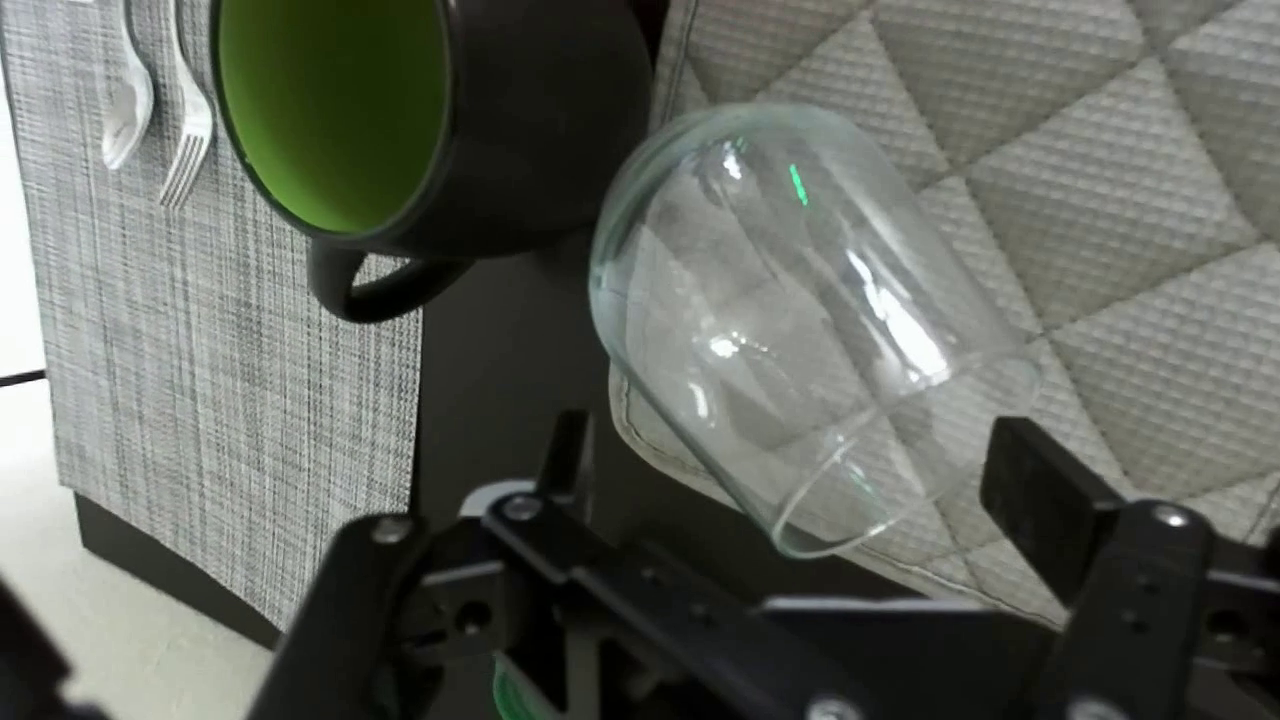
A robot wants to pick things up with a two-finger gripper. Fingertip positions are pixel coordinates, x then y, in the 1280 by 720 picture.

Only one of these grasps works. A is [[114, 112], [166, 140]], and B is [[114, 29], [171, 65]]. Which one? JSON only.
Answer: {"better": "A", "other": "misses"}

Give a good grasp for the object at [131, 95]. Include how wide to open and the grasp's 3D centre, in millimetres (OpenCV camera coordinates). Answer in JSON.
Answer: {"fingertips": [[101, 112], [181, 153]], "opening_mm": 70, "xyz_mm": [-267, -122, 388]}

